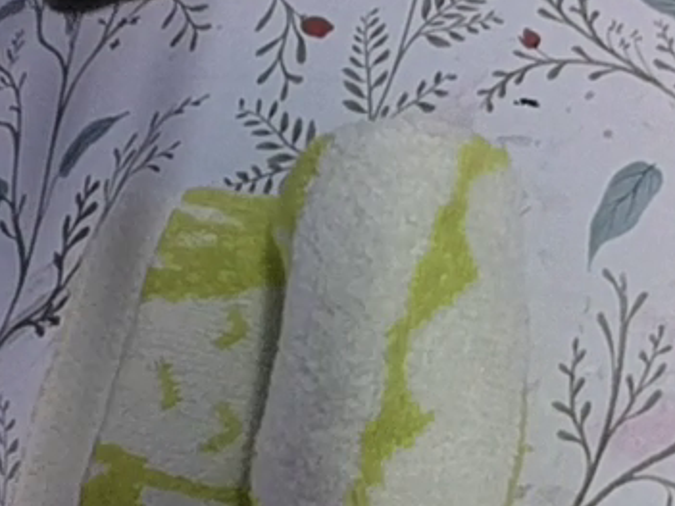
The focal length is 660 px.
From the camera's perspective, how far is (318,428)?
8.5 centimetres

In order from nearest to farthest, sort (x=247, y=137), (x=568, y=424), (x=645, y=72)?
(x=568, y=424)
(x=645, y=72)
(x=247, y=137)

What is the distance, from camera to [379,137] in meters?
0.092

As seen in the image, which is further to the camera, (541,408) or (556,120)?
(556,120)

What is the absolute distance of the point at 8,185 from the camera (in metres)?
0.196

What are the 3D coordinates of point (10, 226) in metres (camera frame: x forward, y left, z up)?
(0.188, 0.102, 0.008)

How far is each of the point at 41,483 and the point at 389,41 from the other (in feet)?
0.479

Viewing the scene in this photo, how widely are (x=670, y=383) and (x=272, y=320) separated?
0.255ft

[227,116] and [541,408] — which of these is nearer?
[541,408]

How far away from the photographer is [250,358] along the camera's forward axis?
0.123 meters

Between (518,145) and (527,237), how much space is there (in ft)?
0.077

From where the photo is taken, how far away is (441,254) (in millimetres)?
89

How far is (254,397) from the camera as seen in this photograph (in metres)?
0.121

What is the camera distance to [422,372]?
0.085 m

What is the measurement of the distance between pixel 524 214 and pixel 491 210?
4.6 cm

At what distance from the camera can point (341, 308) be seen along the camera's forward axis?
8.7 cm

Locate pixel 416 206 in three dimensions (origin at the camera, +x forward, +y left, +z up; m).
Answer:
(0.089, -0.011, 0.006)

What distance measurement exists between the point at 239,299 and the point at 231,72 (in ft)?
0.270

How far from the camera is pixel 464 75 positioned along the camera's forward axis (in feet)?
0.513

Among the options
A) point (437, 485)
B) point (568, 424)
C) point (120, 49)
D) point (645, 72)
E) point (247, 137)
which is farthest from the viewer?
point (120, 49)

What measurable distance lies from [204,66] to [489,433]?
14.1 cm

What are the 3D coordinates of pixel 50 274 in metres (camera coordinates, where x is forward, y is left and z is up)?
(0.173, 0.081, -0.006)

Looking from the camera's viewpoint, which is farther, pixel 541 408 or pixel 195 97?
pixel 195 97
